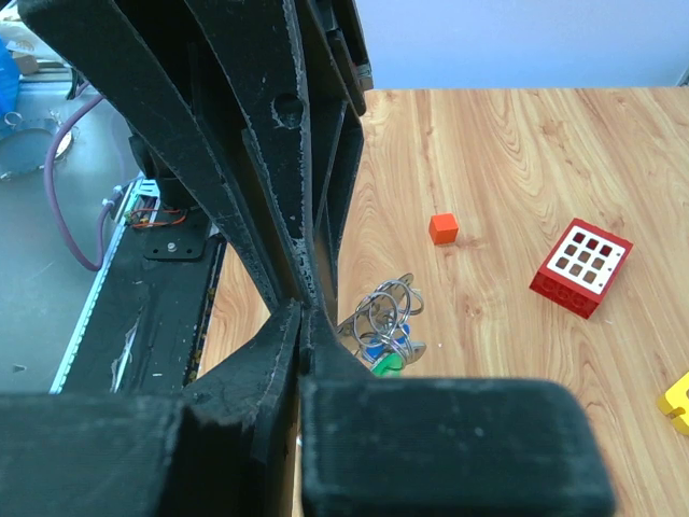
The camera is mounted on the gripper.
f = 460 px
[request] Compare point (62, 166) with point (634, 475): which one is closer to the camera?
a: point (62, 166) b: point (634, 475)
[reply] b: point (634, 475)
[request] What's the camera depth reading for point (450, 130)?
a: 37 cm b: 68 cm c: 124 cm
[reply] b: 68 cm
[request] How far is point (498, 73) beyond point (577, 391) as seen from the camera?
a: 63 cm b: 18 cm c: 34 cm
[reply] c: 34 cm
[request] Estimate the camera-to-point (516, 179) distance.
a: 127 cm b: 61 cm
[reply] b: 61 cm
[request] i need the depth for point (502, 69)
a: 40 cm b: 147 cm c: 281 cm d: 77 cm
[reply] d: 77 cm
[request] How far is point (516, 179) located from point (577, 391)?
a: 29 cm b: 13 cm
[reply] a: 29 cm
